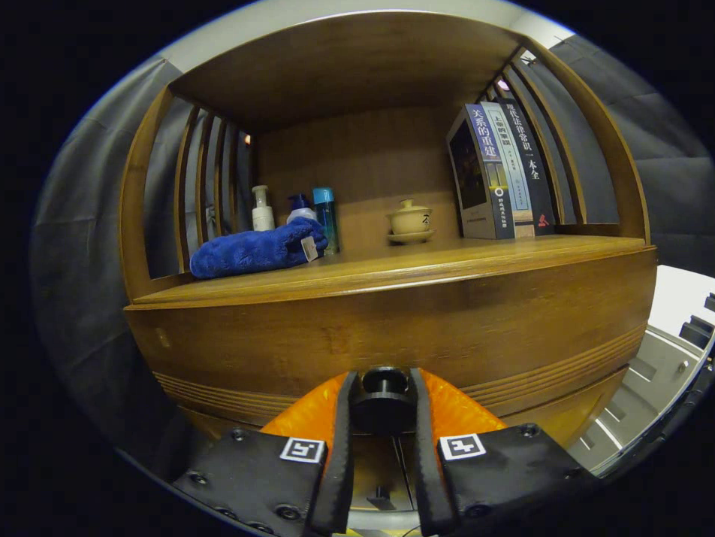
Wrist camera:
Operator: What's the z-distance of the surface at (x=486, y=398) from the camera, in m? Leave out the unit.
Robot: 0.133
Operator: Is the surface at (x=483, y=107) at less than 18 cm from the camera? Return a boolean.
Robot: false
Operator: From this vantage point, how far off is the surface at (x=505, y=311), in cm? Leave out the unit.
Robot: 12.5
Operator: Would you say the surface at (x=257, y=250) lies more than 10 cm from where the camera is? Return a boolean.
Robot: true
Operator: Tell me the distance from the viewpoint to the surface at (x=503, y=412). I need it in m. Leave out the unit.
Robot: 0.131
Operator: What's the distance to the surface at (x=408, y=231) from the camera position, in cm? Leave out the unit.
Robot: 41.2
